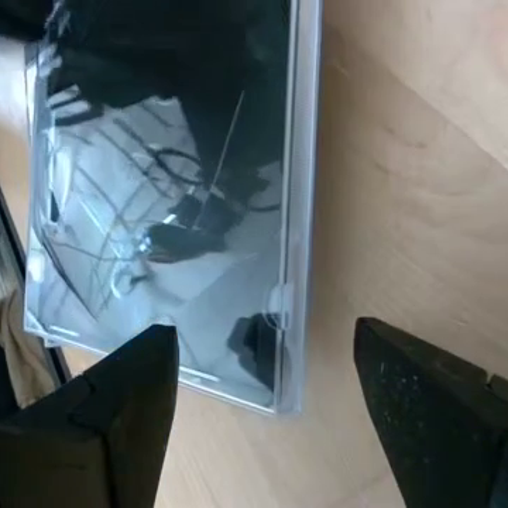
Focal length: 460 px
Question: tcp to the case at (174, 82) along the approach axis, how far
Reply in plain English.
Answer: The case: 5.1 centimeters.

Question: To aim at the case, where should the TCP go, across and up or down? Reply in plain English.
Answer: 2.6 centimeters left and 5.6 centimeters up, roughly.

